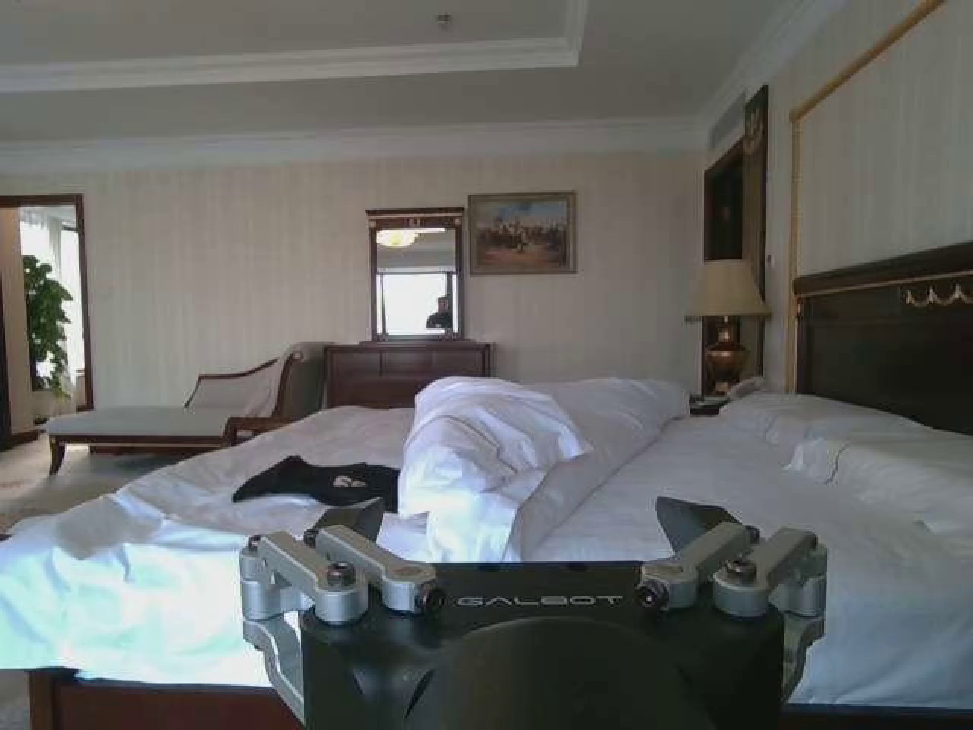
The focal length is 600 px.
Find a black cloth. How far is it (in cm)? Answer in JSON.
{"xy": [356, 482], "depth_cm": 126.7}
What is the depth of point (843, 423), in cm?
176.5
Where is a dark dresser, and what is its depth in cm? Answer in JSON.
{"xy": [370, 373], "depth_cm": 399.8}
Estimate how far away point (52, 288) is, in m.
4.982
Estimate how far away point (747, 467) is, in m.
1.598
